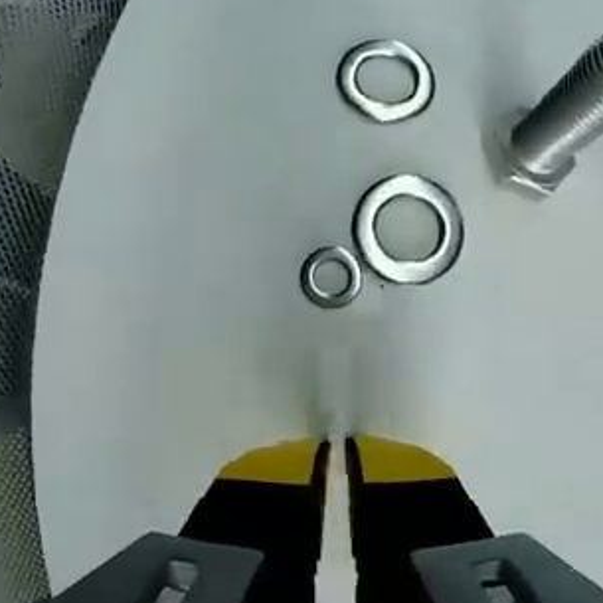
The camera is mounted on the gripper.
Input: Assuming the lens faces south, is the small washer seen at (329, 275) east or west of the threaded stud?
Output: east
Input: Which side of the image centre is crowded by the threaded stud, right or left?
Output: right
